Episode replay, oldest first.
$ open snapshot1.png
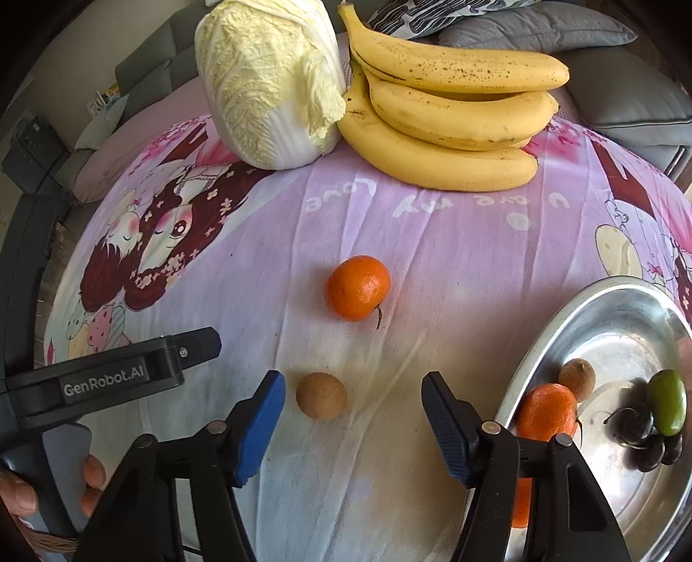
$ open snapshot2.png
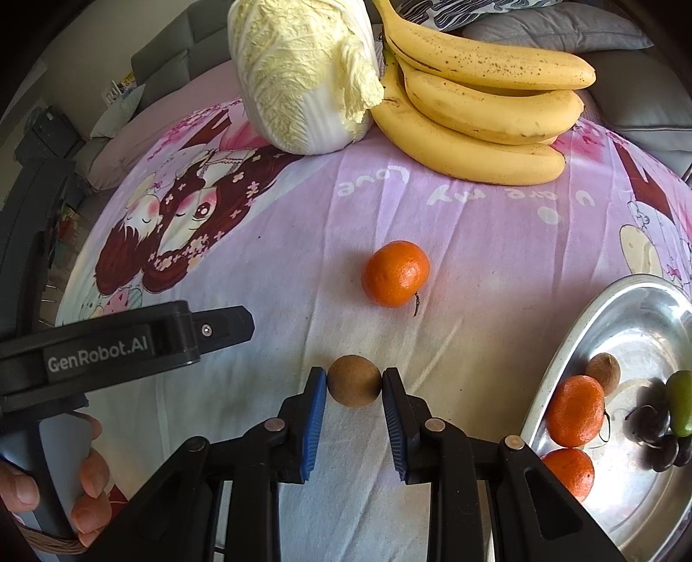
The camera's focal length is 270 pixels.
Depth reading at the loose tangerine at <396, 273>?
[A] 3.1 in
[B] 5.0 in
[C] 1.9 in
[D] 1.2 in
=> B
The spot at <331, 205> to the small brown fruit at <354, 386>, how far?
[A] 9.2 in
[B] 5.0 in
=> B
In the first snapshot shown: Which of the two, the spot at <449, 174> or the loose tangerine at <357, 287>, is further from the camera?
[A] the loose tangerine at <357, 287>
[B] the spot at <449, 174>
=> B
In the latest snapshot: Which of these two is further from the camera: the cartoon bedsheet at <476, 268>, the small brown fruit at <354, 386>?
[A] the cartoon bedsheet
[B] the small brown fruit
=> A
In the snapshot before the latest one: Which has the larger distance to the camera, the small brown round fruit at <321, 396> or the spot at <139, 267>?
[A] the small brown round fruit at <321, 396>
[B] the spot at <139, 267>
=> B
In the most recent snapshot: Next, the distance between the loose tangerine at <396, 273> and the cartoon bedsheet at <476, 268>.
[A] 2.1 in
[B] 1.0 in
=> A
